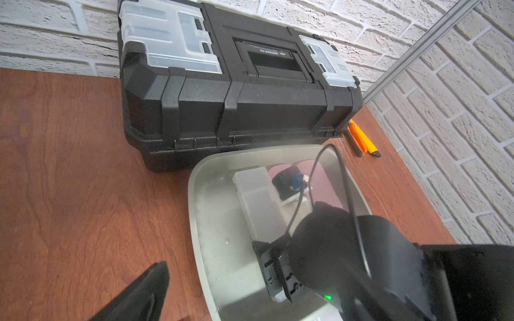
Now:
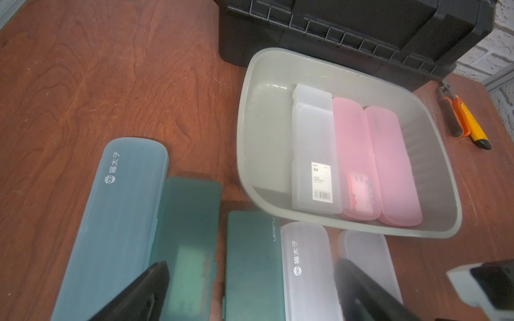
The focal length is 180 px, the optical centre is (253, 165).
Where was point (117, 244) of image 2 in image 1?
out of view
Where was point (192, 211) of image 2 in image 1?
out of view
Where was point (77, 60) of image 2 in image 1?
out of view
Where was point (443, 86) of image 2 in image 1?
hidden
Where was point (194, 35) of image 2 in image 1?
[110, 153]
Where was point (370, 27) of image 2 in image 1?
[284, 124]
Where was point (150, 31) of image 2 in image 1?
[49, 171]
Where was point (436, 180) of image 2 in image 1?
[360, 214]
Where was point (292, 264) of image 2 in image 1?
out of view
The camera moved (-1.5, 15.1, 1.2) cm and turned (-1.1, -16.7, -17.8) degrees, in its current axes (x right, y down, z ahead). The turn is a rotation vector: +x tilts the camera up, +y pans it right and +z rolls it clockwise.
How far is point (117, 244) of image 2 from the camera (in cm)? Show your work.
Match in image 1: out of view, so can't triangulate
Depth ≈ 19.6 cm
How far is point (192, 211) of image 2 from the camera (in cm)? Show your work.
Match in image 1: out of view, so can't triangulate
Depth ≈ 21.6 cm
